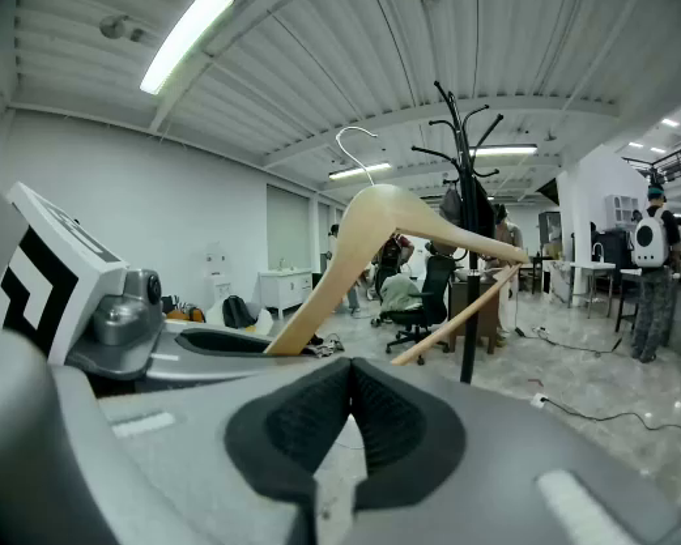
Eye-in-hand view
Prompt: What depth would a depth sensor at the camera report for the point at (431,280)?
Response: Its depth is about 2.08m.

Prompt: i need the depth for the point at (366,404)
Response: Around 0.09m.

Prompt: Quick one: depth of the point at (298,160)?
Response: 3.42m from the camera.

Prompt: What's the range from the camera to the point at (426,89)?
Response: Depth: 1.65m.

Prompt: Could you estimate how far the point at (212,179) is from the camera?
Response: About 2.66m from the camera.

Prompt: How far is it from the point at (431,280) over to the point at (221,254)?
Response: Close to 2.90m.

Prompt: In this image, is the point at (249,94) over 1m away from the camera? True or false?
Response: True.

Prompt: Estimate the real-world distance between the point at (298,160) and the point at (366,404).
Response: It's about 4.08m.

